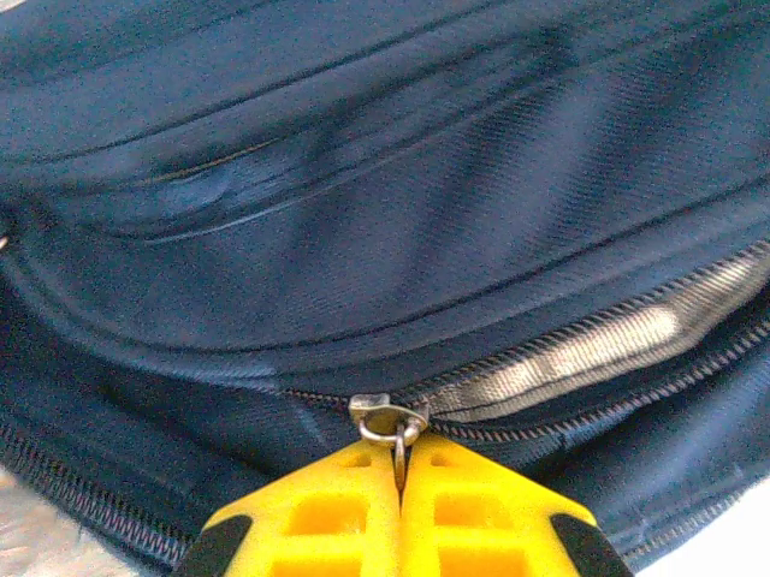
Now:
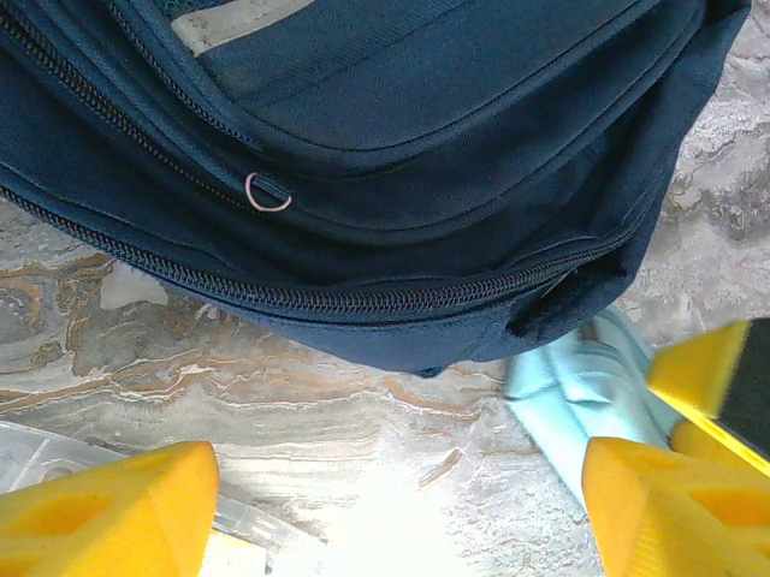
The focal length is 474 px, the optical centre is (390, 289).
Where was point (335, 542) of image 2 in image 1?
out of view
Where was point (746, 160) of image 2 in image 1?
out of view
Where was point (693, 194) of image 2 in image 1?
out of view
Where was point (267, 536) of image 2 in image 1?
out of view
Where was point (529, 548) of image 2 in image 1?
out of view
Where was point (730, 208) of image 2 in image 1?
out of view
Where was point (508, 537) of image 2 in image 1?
out of view
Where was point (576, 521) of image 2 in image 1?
out of view
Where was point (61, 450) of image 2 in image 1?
out of view
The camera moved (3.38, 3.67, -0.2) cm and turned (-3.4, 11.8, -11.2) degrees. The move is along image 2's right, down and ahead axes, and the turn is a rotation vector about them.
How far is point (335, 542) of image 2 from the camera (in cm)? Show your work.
Same point in image 1: out of view, so can't triangulate
Depth ≈ 19.0 cm
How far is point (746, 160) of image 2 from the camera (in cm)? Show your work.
Same point in image 1: out of view, so can't triangulate
Depth ≈ 33.4 cm
